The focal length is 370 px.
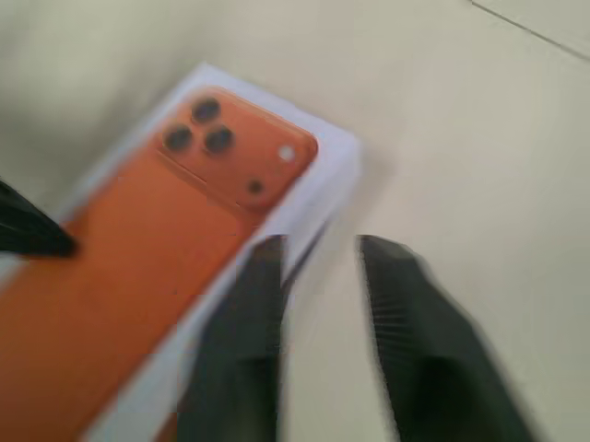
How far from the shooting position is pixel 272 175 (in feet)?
0.502

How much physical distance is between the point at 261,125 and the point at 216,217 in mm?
47

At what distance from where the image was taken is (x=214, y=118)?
166mm

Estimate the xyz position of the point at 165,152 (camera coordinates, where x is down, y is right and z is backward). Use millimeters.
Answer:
(-31, -56, -162)

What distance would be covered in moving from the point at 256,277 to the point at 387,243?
1.46 inches

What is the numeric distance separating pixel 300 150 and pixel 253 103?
0.036 m

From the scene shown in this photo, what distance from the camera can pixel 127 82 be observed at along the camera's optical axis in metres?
0.236

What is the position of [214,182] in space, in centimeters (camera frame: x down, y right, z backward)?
(-1.6, -3.2, -15.4)

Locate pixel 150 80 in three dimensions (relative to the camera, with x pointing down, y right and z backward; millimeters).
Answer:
(-91, -90, -234)

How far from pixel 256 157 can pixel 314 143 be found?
0.085 ft

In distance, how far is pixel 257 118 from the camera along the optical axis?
0.538ft

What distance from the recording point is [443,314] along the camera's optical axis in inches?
2.64

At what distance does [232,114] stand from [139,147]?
0.045 meters

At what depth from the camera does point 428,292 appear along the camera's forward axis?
2.82 inches

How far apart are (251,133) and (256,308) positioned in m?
0.109

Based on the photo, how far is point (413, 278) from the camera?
7.5 cm

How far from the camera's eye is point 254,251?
0.284ft

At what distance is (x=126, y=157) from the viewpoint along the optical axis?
0.532ft
